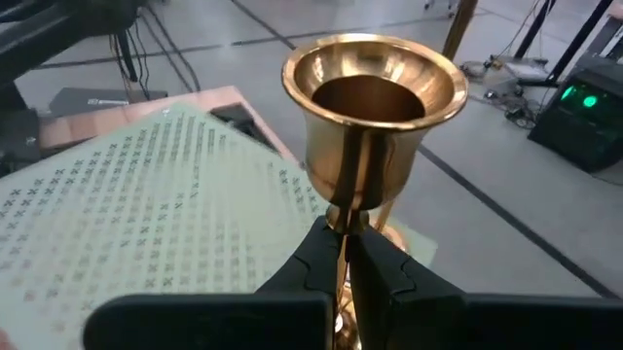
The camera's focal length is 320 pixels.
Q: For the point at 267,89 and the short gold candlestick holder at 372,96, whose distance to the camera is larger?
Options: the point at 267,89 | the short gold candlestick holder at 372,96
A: the point at 267,89
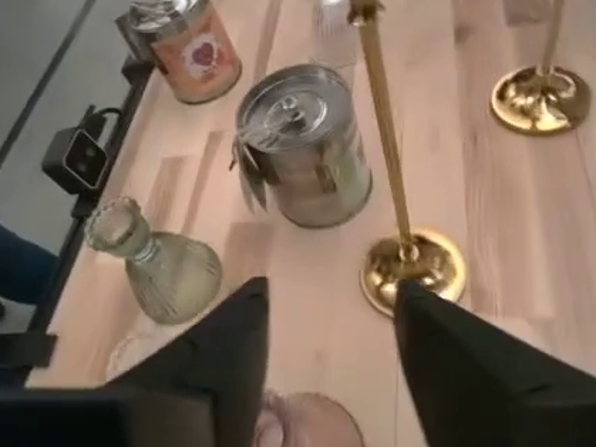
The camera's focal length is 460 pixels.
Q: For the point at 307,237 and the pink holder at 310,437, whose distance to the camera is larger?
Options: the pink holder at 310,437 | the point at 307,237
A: the point at 307,237
